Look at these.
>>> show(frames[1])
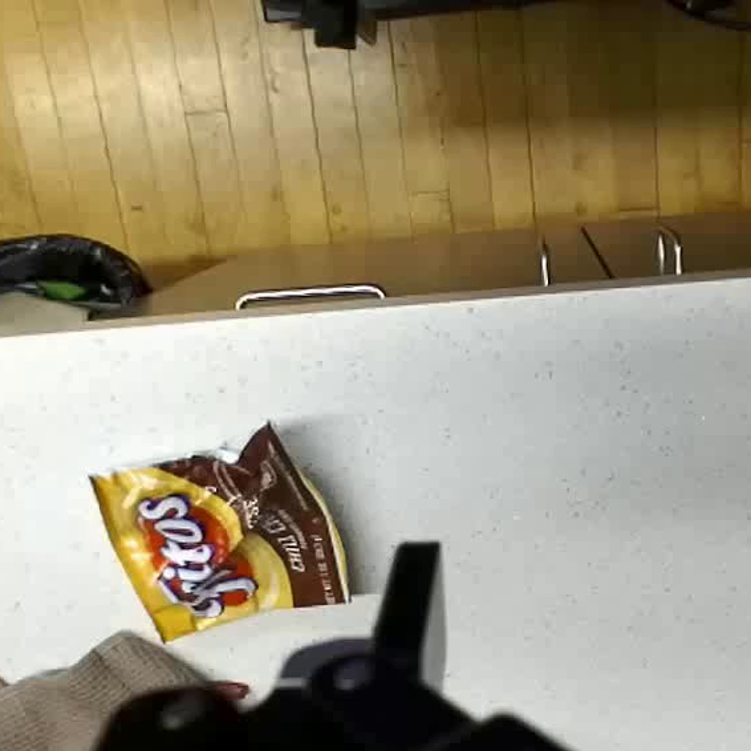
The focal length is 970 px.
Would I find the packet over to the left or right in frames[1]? Left.
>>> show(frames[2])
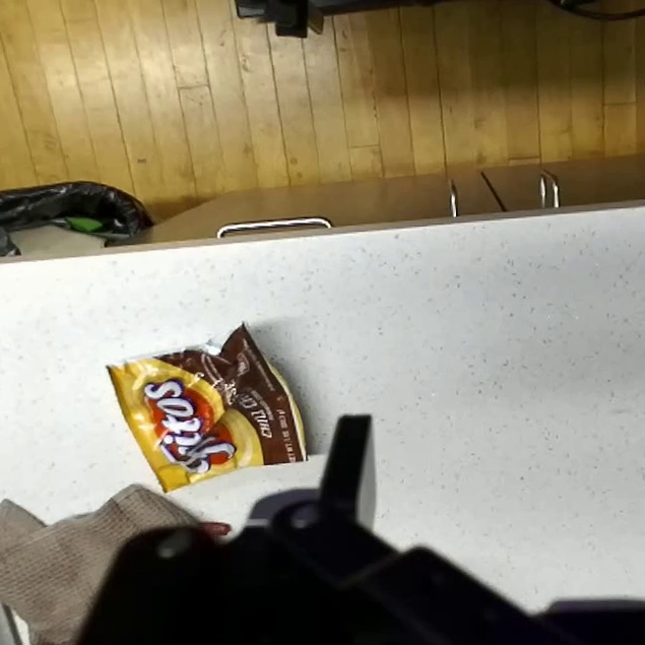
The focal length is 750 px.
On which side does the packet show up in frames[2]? Left.
